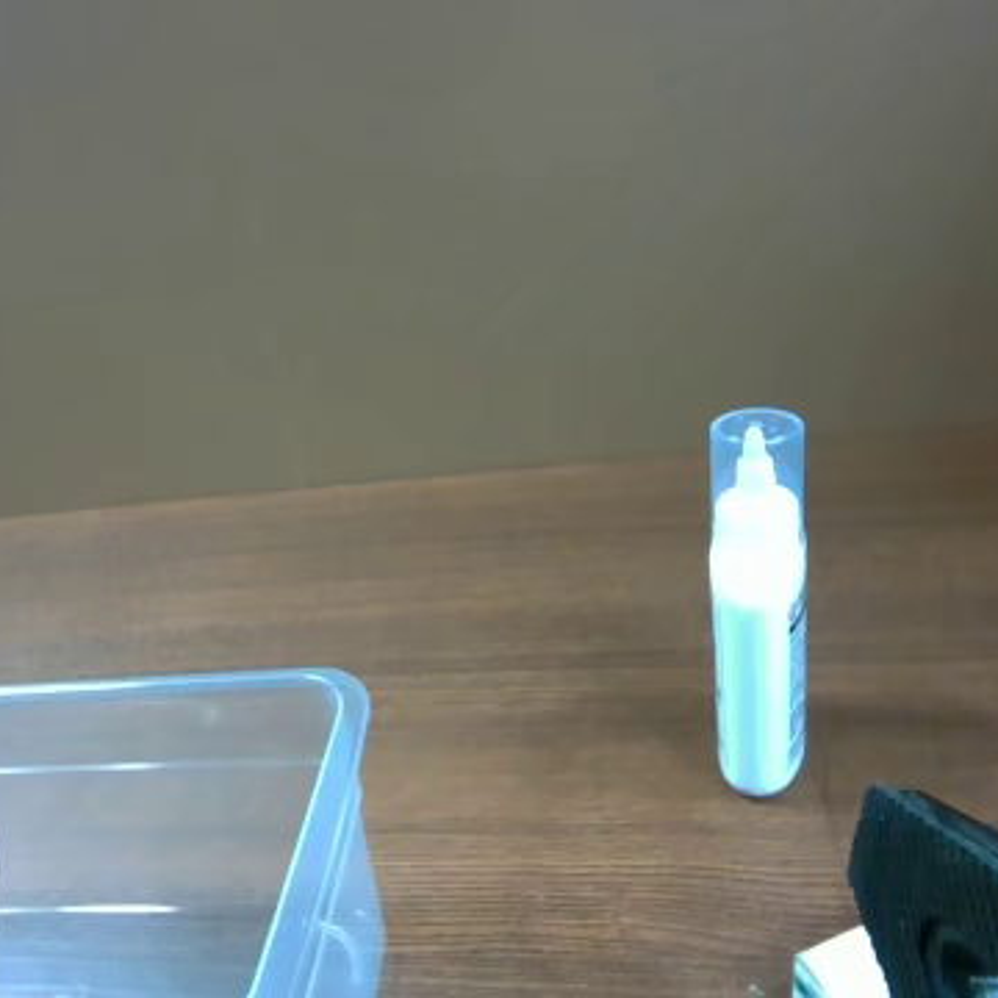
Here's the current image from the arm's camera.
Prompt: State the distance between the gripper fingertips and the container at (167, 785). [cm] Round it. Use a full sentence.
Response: Measured at the fingertips, my distance to the container at (167, 785) is 24 centimeters.

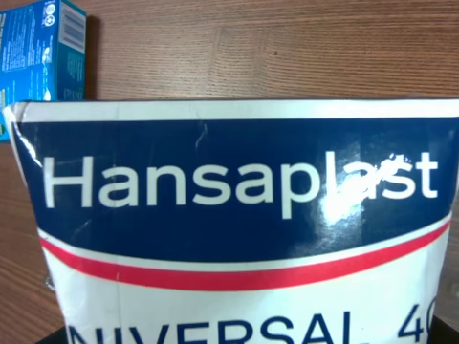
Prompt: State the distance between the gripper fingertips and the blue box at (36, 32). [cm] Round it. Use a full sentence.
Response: Measured at the fingertips, my distance to the blue box at (36, 32) is 28 centimeters.

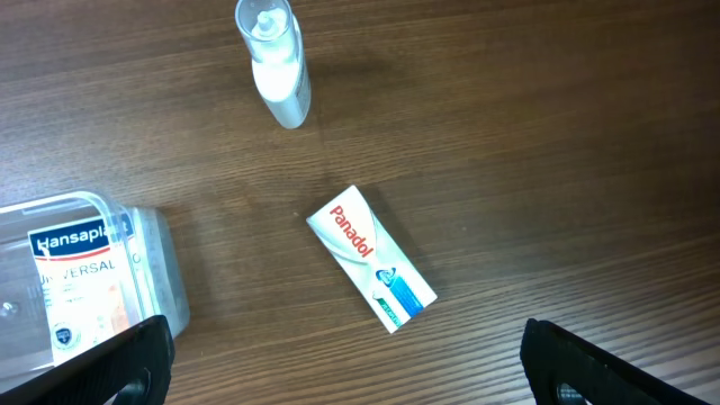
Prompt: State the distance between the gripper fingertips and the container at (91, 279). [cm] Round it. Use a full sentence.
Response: Measured at the fingertips, my distance to the container at (91, 279) is 26 centimeters.

